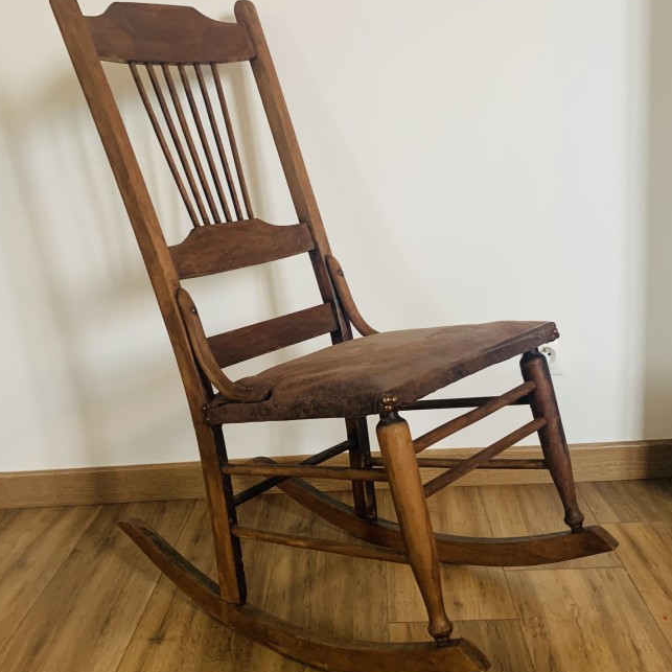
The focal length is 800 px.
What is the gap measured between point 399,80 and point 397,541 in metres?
0.78

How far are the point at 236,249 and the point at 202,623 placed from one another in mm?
554

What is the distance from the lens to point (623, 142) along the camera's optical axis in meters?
1.40

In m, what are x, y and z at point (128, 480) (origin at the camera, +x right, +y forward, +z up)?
(-0.42, 1.59, -0.29)

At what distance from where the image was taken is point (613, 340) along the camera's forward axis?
1.48m

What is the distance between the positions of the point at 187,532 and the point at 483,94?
94 cm

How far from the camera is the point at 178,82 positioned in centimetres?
145

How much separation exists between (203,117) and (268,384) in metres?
0.64

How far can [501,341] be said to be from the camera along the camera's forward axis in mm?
1031

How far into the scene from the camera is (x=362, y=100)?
55.6 inches

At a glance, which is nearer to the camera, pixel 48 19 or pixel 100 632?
pixel 100 632

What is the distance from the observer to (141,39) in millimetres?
1145

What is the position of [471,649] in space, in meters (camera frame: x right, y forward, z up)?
(0.15, 0.90, -0.36)

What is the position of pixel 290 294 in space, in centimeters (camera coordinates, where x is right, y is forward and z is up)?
(-9, 150, 8)

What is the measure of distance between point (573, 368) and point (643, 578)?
1.42 feet

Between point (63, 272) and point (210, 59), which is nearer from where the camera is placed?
point (210, 59)

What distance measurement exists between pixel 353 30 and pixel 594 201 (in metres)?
0.52

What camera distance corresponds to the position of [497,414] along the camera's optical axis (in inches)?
60.1

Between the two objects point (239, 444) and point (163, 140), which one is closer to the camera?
point (163, 140)

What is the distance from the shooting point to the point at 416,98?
1407 millimetres

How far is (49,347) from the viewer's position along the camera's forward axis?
5.10 ft
